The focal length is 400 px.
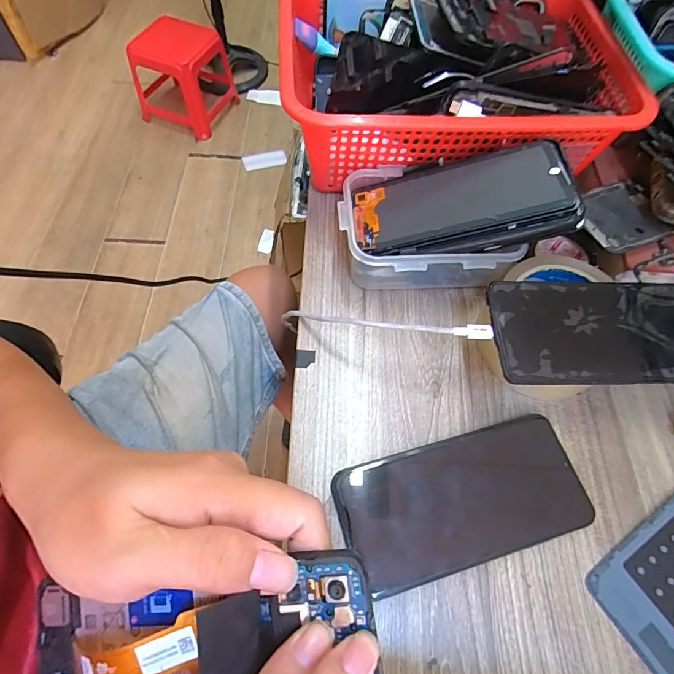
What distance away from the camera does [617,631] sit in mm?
241

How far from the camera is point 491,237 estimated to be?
0.287m

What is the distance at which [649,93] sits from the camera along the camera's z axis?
12.71 inches

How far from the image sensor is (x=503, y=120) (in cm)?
29.6

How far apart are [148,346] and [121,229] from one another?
0.972m

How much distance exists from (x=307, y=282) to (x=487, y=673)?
28.6cm

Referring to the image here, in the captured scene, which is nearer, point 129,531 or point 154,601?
point 129,531

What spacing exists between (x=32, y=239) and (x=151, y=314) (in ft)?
1.642

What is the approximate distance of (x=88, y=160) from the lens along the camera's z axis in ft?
4.602

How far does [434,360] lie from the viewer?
0.314 metres

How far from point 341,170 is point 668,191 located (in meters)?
0.261

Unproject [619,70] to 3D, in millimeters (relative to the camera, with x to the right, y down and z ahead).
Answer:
(238, -225, 340)

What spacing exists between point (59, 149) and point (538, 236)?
1.695 meters

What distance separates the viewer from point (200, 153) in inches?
56.94

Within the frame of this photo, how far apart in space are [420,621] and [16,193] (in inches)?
68.15

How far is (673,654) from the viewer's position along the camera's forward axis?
0.235 m

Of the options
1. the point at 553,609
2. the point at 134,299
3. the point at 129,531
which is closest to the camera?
the point at 129,531

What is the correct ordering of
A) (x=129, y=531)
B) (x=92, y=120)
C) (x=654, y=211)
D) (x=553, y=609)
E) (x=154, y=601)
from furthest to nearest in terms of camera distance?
(x=92, y=120)
(x=654, y=211)
(x=553, y=609)
(x=154, y=601)
(x=129, y=531)

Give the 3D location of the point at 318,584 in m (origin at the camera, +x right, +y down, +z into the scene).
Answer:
(-0.008, 0.103, 0.168)

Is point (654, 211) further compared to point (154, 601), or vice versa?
point (654, 211)

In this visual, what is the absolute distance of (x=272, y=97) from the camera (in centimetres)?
157.0

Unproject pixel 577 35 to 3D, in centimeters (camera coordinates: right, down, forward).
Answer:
(22.0, -27.6, 36.8)

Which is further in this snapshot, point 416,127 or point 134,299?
point 134,299
